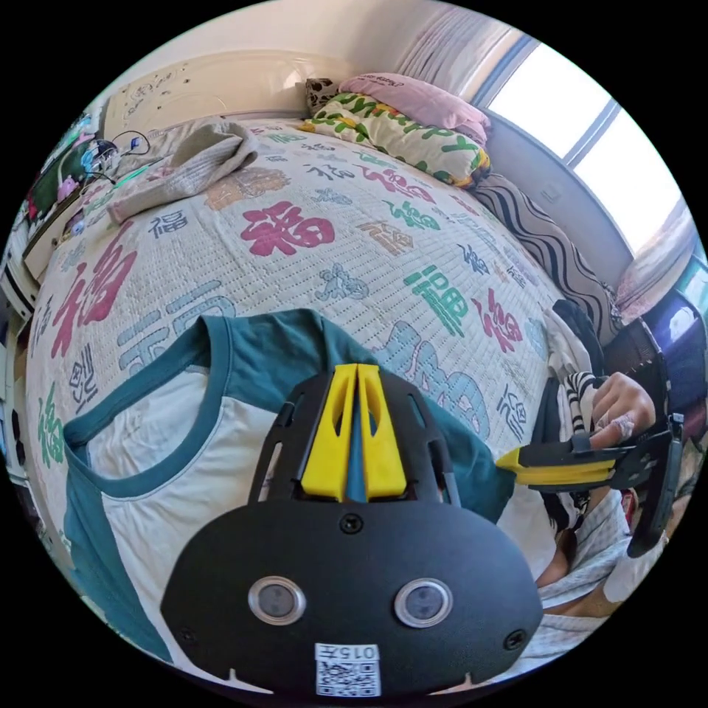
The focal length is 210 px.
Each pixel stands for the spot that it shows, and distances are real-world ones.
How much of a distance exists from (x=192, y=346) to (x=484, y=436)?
334mm

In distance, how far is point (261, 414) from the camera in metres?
0.158

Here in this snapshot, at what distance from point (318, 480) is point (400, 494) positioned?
0.091 ft

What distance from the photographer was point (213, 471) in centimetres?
12.6

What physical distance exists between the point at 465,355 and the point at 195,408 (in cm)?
31.0

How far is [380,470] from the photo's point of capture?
65mm

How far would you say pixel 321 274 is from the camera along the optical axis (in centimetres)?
24.0

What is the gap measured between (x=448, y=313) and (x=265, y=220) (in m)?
0.309

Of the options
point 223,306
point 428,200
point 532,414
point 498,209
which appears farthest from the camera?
point 498,209

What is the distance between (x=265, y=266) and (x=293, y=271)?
36mm

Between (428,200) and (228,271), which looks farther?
(428,200)

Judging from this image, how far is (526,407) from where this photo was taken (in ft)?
0.886

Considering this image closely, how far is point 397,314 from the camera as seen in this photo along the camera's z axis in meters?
0.246

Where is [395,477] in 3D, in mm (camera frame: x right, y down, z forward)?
(13, 39, 63)

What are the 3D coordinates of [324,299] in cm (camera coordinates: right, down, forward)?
(-3.8, -6.9, 22.8)

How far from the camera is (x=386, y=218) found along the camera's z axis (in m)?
0.336

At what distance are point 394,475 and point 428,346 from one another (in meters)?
0.200

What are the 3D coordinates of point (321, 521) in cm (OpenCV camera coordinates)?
(-1.0, 4.3, 4.5)

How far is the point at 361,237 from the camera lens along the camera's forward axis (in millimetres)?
289

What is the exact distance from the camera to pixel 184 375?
5.76 inches

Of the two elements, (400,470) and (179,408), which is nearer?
(400,470)

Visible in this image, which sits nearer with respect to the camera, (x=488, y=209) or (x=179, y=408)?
(x=179, y=408)

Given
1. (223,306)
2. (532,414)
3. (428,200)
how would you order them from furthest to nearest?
1. (428,200)
2. (532,414)
3. (223,306)
